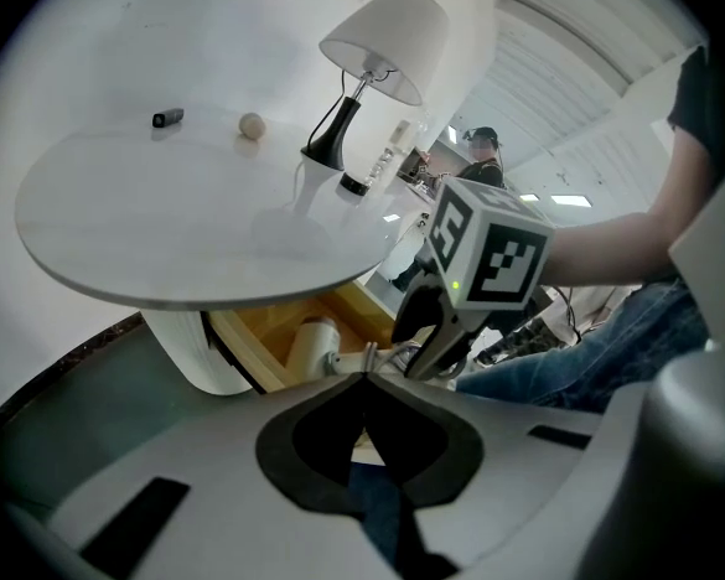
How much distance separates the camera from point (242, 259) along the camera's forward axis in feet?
0.32

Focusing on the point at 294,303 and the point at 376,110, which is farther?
the point at 376,110

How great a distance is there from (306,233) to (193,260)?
0.09 m

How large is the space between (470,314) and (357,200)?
0.22m

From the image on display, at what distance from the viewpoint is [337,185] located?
269mm

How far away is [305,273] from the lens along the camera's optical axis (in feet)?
0.38

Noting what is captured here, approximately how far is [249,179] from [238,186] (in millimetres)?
25

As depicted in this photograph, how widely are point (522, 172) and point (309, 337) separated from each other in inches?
214.00

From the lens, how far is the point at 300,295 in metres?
0.11

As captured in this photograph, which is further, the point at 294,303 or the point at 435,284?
the point at 294,303

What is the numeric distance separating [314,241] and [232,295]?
0.264ft

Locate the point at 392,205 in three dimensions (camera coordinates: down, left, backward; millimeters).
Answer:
(-174, -61, -357)

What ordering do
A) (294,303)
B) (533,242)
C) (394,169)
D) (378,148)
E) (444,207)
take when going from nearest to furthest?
(533,242)
(444,207)
(294,303)
(394,169)
(378,148)

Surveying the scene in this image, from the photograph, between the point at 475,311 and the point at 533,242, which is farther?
the point at 475,311

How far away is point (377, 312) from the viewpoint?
35.3cm

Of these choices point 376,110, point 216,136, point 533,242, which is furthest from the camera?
point 376,110

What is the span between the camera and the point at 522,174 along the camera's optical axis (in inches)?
120.71

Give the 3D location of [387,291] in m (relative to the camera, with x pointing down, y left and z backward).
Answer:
(0.017, -0.222, -1.659)

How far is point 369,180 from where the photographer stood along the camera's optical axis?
0.42 meters

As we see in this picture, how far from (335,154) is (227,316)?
0.34 metres

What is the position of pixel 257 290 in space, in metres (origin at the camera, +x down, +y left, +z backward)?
(0.001, 0.055, -0.091)

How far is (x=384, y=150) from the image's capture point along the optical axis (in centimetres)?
39.3

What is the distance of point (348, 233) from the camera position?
18.1cm
